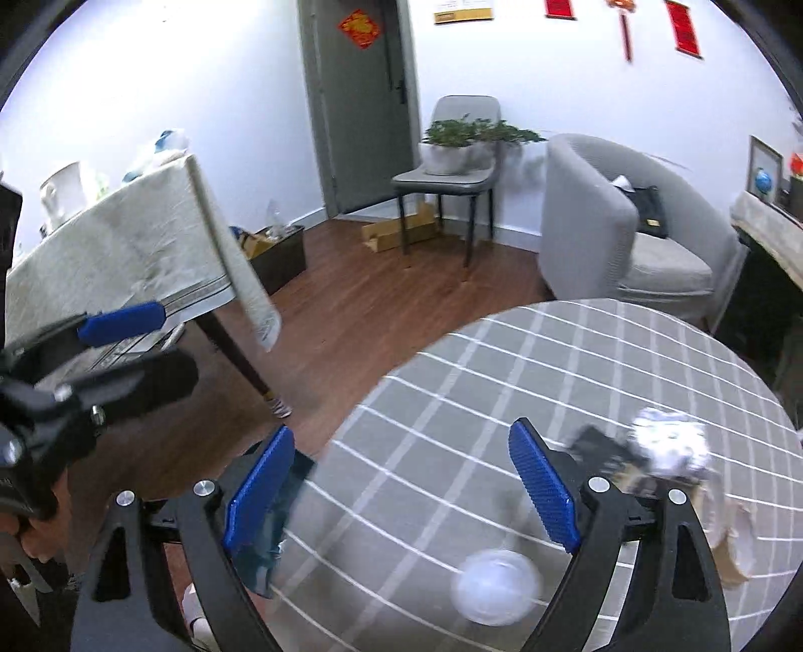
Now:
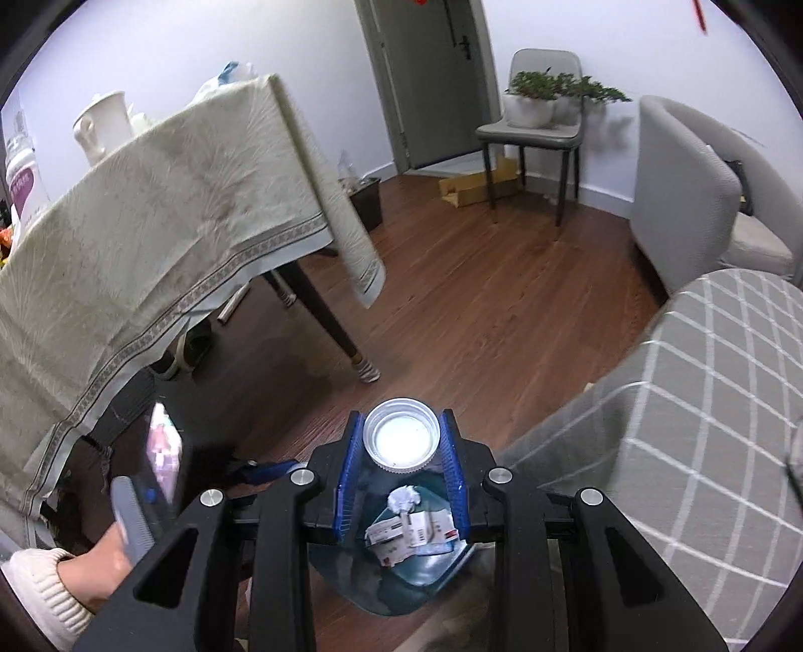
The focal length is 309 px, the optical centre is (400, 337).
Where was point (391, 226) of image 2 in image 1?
[314, 272]
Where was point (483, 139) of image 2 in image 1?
[397, 187]
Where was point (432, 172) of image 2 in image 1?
[360, 217]
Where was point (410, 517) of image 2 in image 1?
hidden
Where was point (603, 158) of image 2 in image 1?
[519, 197]
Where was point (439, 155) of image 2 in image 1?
[369, 199]
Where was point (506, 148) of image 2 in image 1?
[426, 193]
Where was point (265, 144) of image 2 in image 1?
[181, 218]
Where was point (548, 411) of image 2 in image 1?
hidden
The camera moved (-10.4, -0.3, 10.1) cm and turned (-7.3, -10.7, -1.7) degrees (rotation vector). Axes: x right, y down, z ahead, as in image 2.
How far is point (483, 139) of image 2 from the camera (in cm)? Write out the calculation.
In image 1: (397, 187)
Lens distortion: too large to triangulate
Depth by eye ≈ 102.2 cm
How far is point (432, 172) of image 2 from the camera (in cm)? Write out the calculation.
In image 1: (360, 217)
Lens distortion: too large to triangulate
Depth by eye ≈ 196.4 cm
